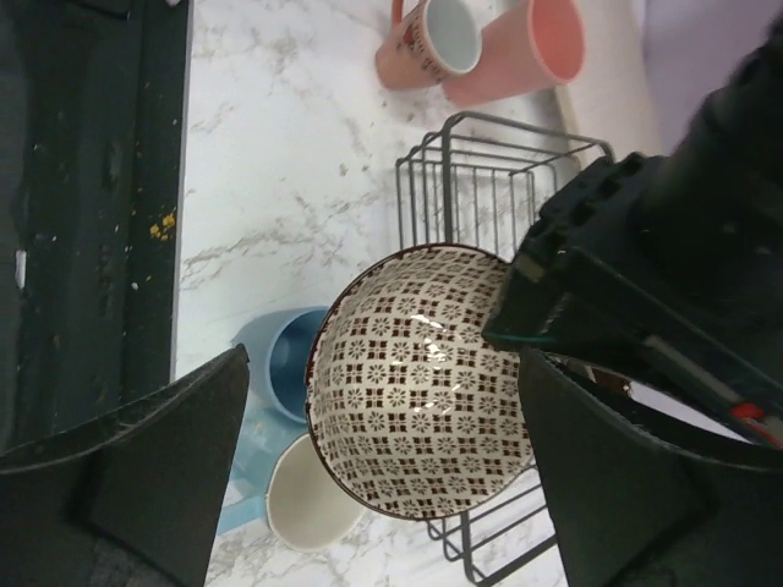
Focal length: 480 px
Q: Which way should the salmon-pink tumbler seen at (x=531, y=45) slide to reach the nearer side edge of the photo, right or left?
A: Right.
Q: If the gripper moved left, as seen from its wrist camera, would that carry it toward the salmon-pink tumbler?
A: No.
